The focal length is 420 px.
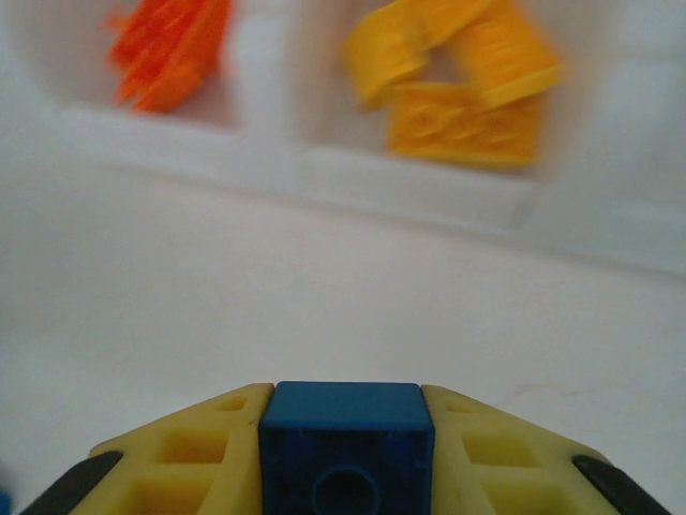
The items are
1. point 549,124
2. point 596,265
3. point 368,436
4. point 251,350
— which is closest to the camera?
point 368,436

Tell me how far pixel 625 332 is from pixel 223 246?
0.666ft

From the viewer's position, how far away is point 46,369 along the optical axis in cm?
24.5

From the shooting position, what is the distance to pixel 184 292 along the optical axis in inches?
9.11

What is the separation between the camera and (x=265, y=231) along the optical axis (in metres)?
0.225

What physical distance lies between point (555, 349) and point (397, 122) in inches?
5.11

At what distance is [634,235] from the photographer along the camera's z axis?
6.20 inches

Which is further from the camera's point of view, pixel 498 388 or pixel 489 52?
pixel 498 388

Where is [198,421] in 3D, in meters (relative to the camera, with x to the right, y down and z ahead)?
(-0.025, 0.029, 0.074)

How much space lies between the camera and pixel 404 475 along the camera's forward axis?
0.069 m

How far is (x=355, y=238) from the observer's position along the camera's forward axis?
0.710 feet

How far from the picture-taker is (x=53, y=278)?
24.6 cm

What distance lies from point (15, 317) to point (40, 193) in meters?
0.075

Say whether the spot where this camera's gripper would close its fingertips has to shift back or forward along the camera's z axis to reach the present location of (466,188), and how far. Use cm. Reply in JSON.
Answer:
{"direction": "forward", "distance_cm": 7.0}

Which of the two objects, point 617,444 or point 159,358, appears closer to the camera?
point 617,444

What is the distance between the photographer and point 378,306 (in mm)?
213

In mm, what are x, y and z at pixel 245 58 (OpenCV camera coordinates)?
(-33, -70, 147)

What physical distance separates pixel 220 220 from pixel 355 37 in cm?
11.5

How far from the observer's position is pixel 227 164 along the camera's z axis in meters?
0.188

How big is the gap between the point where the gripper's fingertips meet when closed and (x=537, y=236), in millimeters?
117

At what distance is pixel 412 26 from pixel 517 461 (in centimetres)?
17.4

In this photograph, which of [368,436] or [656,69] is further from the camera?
[656,69]

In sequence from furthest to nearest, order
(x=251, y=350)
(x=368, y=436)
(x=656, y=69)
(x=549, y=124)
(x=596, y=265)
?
(x=251, y=350) → (x=596, y=265) → (x=549, y=124) → (x=656, y=69) → (x=368, y=436)

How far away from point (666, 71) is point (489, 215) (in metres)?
0.070

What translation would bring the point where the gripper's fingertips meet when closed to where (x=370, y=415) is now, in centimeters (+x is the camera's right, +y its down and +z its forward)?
(0.4, -0.7, -2.3)

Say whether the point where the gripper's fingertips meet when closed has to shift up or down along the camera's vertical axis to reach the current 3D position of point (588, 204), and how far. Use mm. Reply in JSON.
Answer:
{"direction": "up", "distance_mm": 53}

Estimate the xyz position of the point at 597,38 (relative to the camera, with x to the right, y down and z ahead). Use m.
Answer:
(0.081, -0.070, 0.132)
